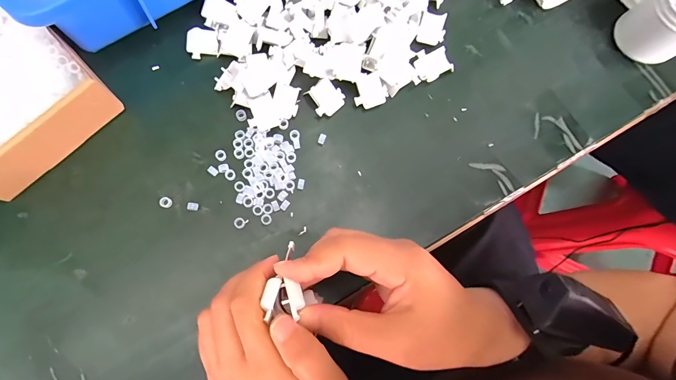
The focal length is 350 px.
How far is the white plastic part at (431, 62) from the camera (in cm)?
31.9
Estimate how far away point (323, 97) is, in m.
0.310
